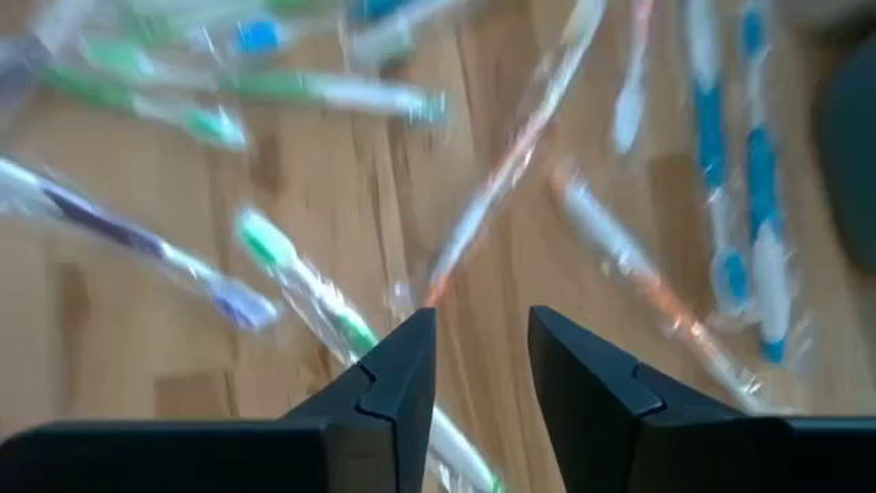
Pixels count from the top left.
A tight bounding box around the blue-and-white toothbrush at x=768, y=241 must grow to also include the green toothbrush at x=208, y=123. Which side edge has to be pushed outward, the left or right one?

Left

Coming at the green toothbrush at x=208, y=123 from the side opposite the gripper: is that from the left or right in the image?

Left

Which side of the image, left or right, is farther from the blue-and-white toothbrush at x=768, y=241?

Left

